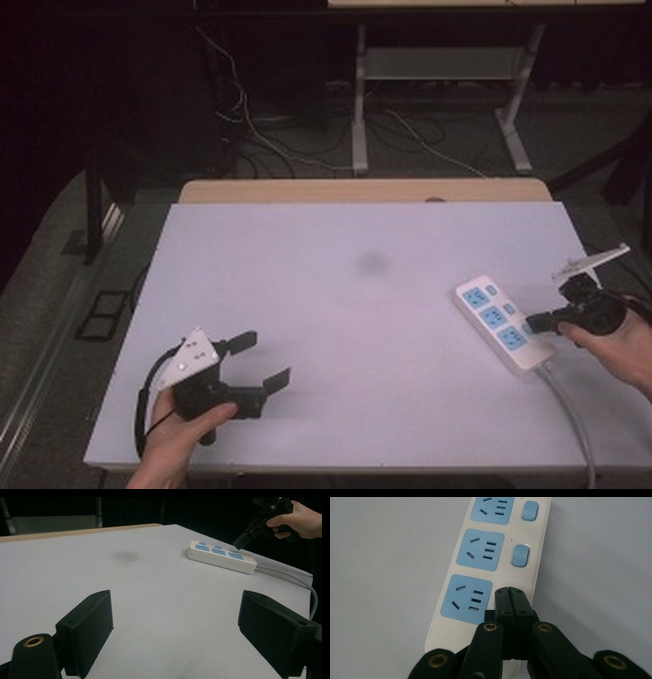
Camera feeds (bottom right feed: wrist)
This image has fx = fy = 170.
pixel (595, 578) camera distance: 0.15m
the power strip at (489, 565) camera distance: 0.13m
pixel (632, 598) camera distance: 0.14m
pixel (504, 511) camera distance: 0.14m
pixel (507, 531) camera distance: 0.13m
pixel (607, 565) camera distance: 0.15m
